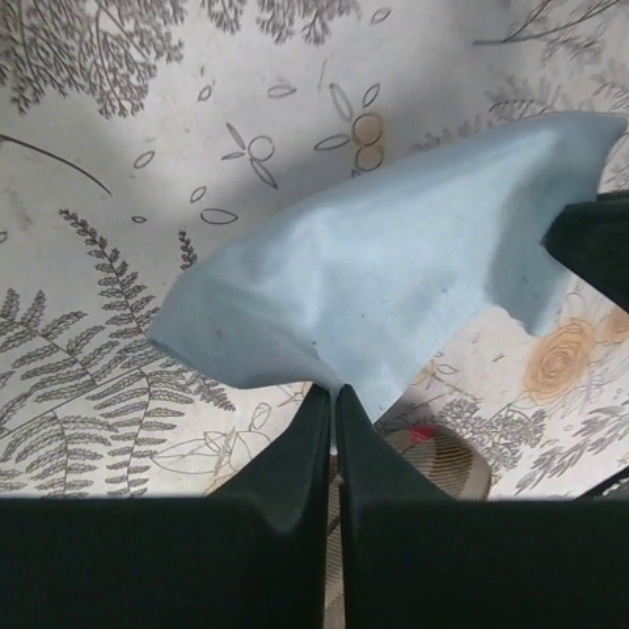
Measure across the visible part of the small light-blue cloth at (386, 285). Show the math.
True size: about 10.6 cm
Endpoints: (209, 375), (599, 177)
Apparent size = sqrt((599 - 209)^2 + (375 - 177)^2) = 437 px
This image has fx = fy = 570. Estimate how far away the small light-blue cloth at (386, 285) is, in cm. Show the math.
Distance from the camera = focal length * true size / apparent size = 570 * 10.6 / 437 = 13.8 cm
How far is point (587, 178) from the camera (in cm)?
13.9
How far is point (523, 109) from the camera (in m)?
0.179
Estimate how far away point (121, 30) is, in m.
0.121
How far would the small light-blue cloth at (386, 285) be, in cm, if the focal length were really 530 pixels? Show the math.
Distance from the camera = focal length * true size / apparent size = 530 * 10.6 / 437 = 12.9 cm
